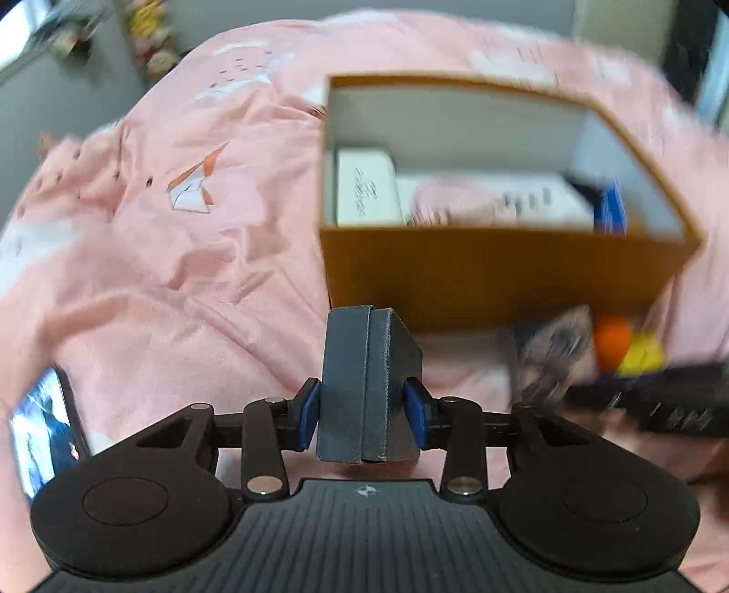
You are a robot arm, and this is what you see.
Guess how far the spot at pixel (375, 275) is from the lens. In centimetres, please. 20.4 centimetres.
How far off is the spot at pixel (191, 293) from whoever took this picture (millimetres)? 210 millimetres.
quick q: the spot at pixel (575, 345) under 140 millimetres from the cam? No.
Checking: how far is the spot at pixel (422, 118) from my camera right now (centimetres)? 33.1 centimetres.
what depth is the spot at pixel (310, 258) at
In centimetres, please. 28.3 centimetres.
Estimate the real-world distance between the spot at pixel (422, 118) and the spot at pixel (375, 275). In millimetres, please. 233 millimetres.
